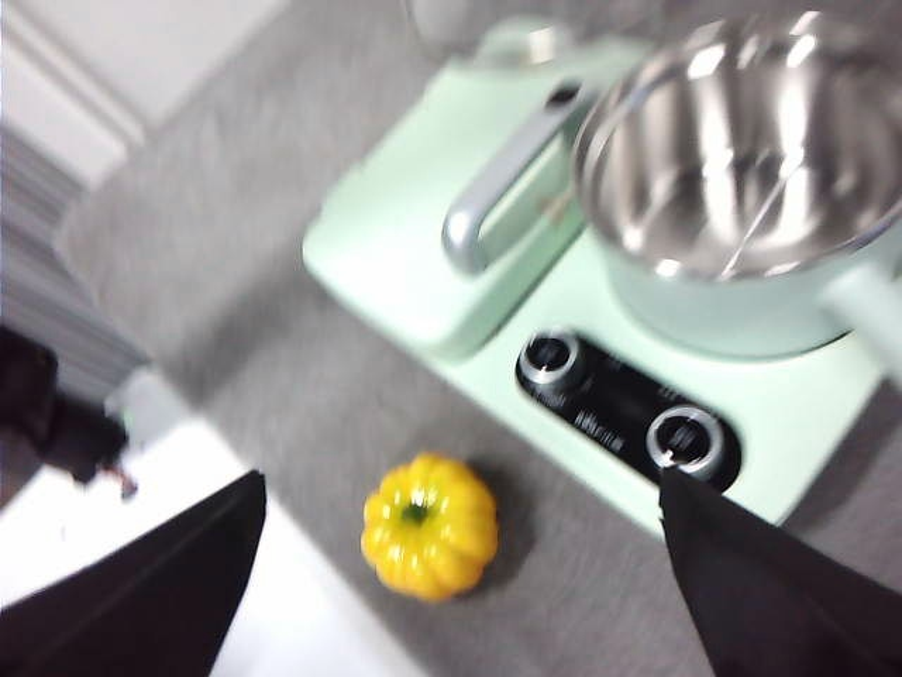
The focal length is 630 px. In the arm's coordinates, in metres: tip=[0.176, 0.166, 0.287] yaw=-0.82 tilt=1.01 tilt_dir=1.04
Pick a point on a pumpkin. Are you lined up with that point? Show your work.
Pumpkin: pixel (427, 525)
Going straight down, the gripper lands at: (671, 655)
Error right in the image ≈ -0.115 m
Error up in the image ≈ 0.063 m
Image right, in the arm's axes = (cos(yaw), sin(yaw)) = (cos(-0.82), sin(-0.82)) = (0.682, -0.731)
Image up, in the arm's axes = (-sin(yaw), cos(yaw)) = (0.731, 0.682)
Move = error right * image right + error up * image up = -0.115 * (0.682, -0.731) + 0.063 * (0.731, 0.682) = (-0.032, 0.127) m
Goal = tip + move = (0.176, 0.166) + (-0.032, 0.127) = (0.144, 0.293) m
Length of the move = sqrt((-0.032)^2 + 0.127^2) = 0.131 m
Lined up (within 0.02 m)? 0.131 >= 0.02, so no
